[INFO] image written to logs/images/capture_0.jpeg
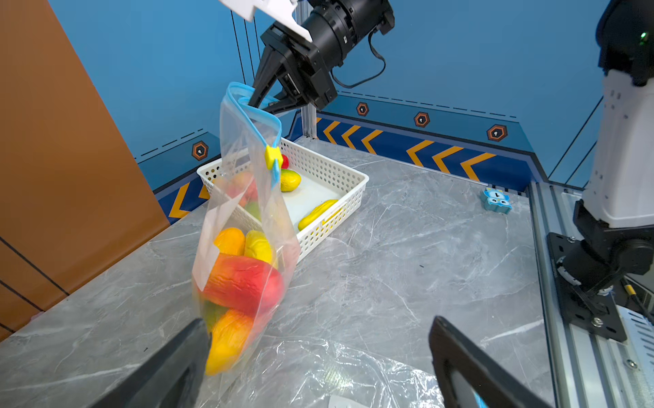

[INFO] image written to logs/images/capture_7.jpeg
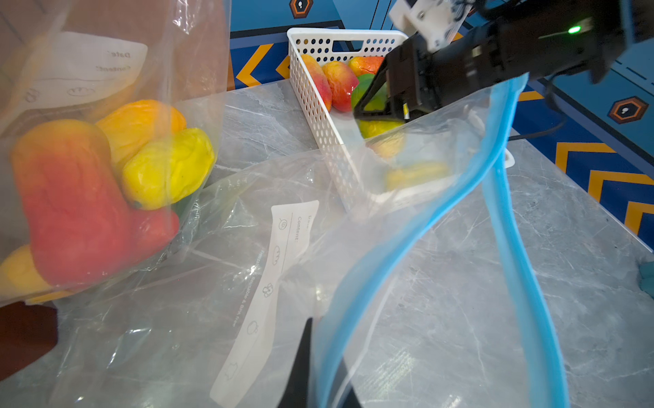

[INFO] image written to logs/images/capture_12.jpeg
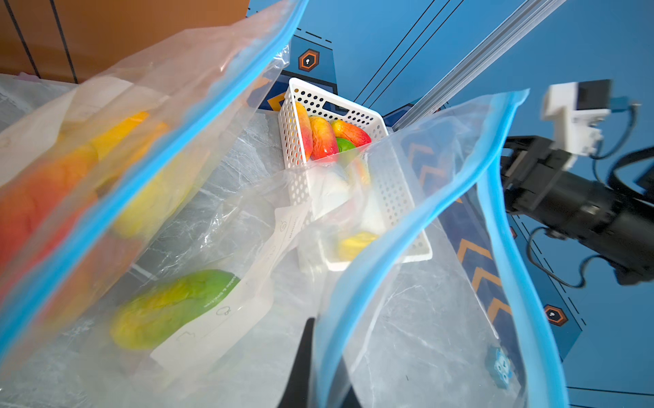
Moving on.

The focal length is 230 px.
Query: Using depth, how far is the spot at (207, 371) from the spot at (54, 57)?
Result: 41.5 cm
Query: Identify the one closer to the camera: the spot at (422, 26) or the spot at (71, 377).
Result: The spot at (71, 377)
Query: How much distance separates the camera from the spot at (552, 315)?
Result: 55.1 cm
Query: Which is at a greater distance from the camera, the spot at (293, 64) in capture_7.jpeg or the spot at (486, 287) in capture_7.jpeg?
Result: The spot at (293, 64) in capture_7.jpeg
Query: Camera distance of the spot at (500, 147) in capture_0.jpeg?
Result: 62.4 cm
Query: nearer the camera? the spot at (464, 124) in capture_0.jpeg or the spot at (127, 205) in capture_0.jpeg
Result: The spot at (127, 205) in capture_0.jpeg
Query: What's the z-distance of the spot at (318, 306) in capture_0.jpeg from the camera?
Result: 38.3 cm
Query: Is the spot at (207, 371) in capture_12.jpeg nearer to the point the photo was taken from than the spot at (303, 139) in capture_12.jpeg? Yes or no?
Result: Yes
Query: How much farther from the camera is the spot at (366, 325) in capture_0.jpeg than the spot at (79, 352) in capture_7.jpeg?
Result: 14.3 cm
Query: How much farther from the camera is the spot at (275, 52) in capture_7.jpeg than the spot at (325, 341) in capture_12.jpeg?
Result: 36.4 cm
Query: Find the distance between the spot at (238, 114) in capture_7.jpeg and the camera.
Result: 39.9 cm
